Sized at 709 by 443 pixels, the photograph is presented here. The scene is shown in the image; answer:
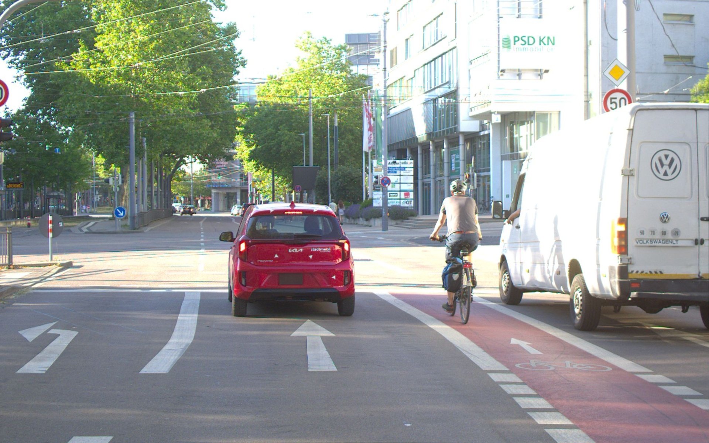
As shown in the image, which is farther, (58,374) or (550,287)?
(550,287)

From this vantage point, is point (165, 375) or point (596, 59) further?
point (596, 59)

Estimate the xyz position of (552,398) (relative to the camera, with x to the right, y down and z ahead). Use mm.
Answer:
(1585, 1428, 10026)

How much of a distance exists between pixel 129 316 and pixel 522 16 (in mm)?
64273

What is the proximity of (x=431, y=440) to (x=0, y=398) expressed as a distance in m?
3.50

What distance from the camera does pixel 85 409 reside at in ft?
30.2

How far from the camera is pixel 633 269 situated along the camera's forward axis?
44.9 ft

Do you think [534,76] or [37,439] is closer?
[37,439]

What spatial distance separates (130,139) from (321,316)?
196ft

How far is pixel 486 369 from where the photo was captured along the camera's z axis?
455 inches

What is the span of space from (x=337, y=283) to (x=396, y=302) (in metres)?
3.01

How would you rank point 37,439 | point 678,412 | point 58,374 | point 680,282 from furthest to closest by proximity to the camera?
point 680,282 > point 58,374 > point 678,412 > point 37,439

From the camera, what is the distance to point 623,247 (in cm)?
1360

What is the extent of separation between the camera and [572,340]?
46.8 ft

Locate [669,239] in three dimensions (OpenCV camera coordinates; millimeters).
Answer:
(3437, 246, 13693)

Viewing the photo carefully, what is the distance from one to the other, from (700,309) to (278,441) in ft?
28.1

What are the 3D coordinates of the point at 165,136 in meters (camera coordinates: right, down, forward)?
(-11.17, -4.77, 75.61)

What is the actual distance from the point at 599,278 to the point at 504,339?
4.53 ft

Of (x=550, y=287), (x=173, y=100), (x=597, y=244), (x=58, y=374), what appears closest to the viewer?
(x=58, y=374)

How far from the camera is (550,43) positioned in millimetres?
77718

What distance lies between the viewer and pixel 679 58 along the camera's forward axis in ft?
245

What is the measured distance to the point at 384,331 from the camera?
49.0 feet

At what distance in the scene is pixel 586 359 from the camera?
41.2ft
